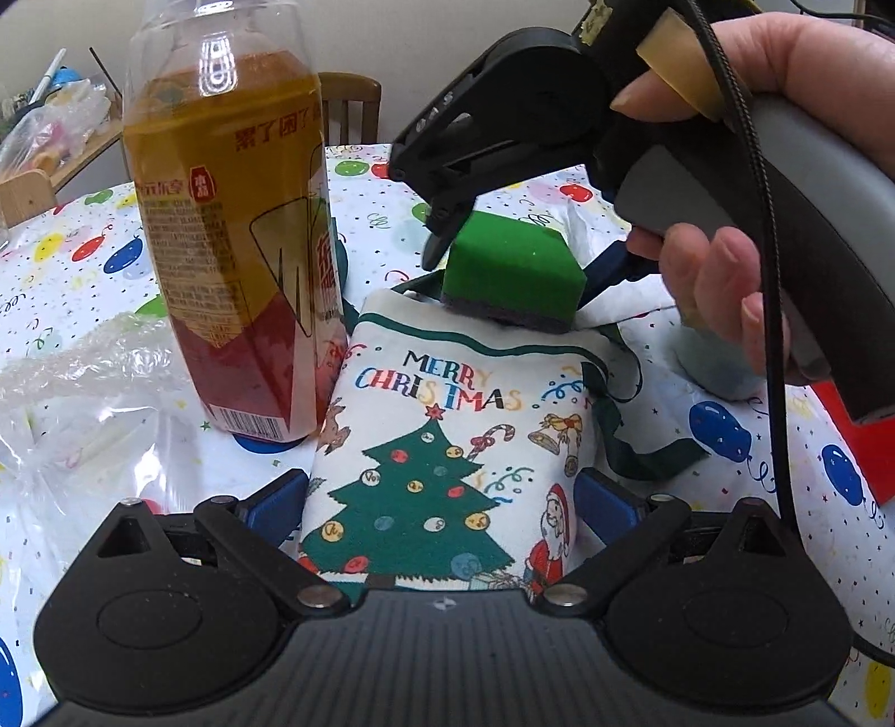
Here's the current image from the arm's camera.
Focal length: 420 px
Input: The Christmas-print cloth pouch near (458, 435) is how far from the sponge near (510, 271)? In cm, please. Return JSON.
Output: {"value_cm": 8.2}
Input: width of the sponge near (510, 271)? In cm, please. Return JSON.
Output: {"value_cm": 6.4}
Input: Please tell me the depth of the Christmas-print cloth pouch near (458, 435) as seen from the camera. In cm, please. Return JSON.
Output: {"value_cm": 14.9}
